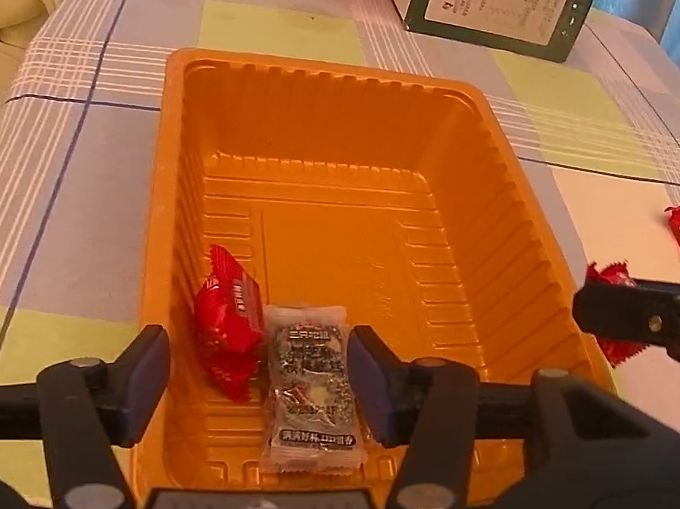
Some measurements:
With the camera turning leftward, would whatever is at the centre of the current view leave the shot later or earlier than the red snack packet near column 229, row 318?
Earlier.
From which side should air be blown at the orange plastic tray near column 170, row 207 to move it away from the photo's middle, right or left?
Right.
